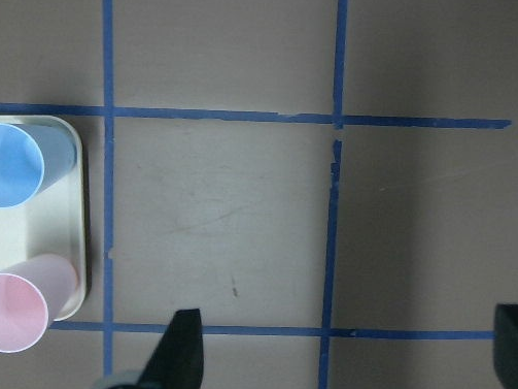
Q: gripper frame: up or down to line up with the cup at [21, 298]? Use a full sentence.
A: For pointing at the cup at [21, 298], the required vertical shift in the gripper's frame is down.
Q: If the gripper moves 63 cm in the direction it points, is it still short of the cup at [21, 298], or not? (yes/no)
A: no
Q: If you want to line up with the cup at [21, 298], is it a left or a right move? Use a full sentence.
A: To bring the tool in line with the cup at [21, 298], nudge it left.
